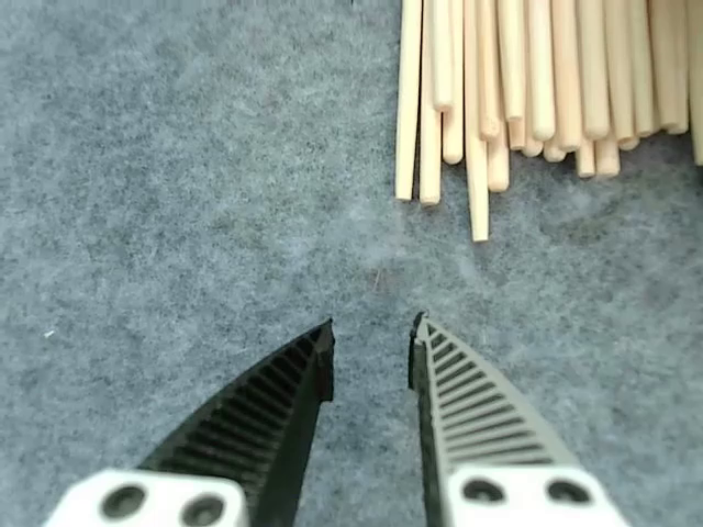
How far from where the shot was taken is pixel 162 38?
171 millimetres

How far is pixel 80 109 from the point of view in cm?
17.4

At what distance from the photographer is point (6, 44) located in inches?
7.06
